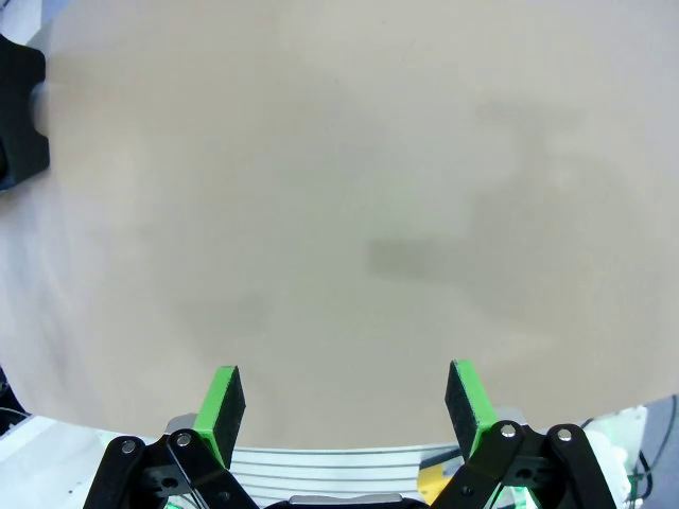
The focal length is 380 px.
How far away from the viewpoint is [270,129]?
302 mm

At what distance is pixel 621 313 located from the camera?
0.265 metres

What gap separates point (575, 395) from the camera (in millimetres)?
293

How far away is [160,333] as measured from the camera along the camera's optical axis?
1.287 feet

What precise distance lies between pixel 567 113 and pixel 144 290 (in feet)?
1.415

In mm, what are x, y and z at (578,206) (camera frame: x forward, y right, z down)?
(255, 184, -44)

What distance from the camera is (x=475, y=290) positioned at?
29.4 centimetres

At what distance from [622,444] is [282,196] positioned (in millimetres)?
558

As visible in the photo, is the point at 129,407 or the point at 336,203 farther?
the point at 129,407

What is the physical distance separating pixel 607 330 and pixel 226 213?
350mm

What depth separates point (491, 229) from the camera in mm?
279

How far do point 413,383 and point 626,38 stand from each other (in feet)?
1.156

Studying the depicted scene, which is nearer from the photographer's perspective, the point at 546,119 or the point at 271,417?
the point at 546,119

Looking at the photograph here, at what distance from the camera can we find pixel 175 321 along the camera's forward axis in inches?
15.02

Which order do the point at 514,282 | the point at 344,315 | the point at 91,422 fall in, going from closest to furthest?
the point at 514,282, the point at 344,315, the point at 91,422

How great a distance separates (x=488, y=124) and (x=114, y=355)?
48.7 centimetres

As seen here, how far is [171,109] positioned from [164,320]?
0.717 feet

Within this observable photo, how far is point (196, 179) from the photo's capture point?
1.086 feet

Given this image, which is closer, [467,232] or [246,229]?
[467,232]

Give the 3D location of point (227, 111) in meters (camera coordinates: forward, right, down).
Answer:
(0.307, -0.096, -0.131)

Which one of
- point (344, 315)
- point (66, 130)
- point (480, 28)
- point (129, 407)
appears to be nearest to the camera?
point (480, 28)

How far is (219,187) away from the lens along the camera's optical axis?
0.327 meters

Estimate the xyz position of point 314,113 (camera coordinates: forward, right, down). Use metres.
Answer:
(0.290, -0.019, -0.118)
